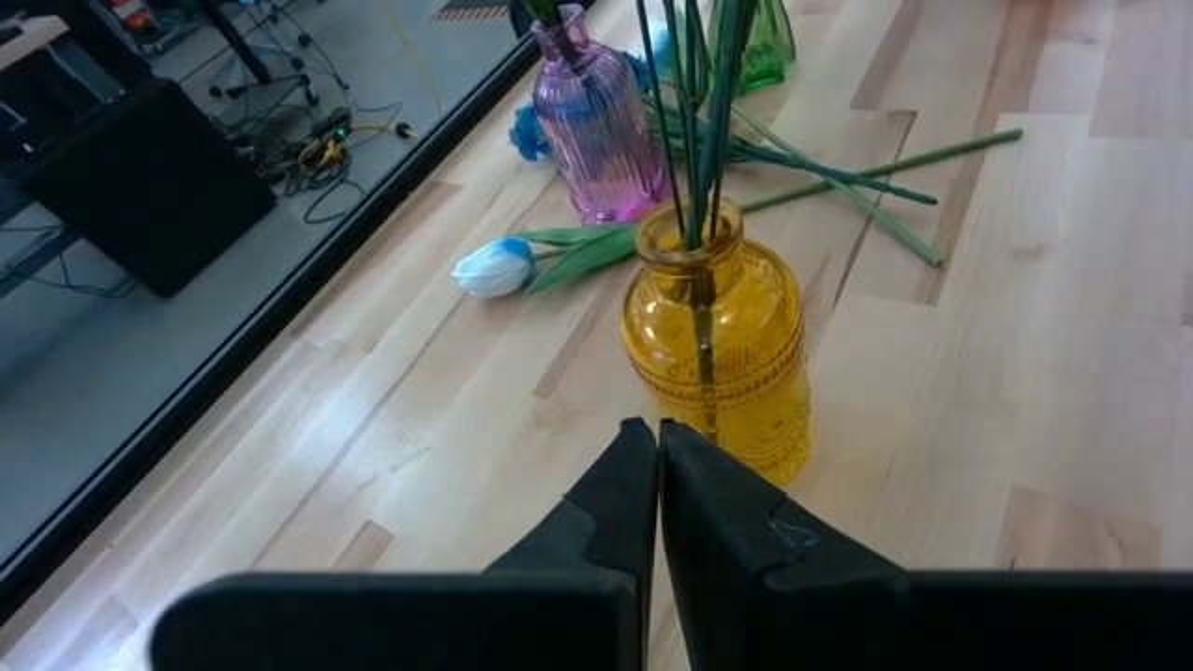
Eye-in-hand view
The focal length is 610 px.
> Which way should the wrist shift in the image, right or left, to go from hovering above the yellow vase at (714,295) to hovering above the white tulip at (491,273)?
left
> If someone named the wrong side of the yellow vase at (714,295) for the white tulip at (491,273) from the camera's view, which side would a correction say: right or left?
left
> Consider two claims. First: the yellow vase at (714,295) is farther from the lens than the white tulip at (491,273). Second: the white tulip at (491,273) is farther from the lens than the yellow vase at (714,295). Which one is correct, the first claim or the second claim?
the second claim
